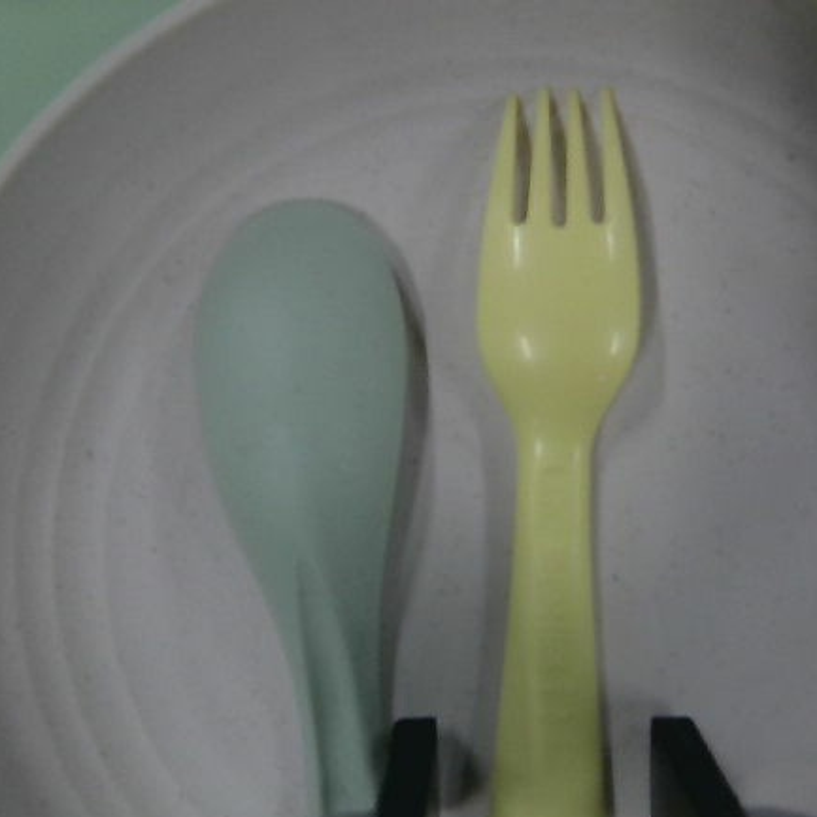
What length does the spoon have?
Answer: 92 mm
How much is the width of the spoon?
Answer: 30 mm
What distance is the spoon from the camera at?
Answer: 149 mm
